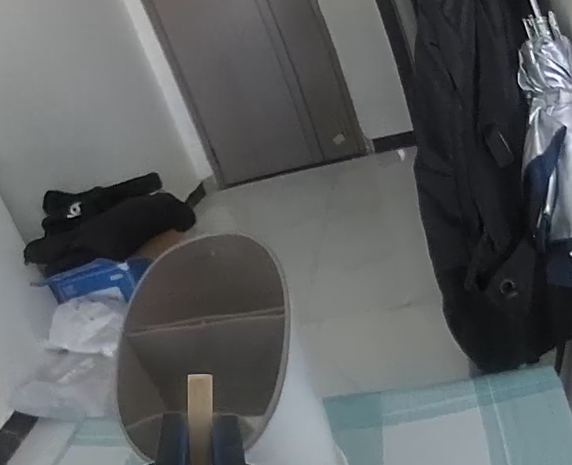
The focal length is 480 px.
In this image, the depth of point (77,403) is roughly 1.01 m.
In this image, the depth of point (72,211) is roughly 1.29 m.
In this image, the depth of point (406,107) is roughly 2.36 m.
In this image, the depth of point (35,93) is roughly 1.49 m.
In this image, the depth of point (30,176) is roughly 1.40 m.
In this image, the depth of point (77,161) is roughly 1.66 m.
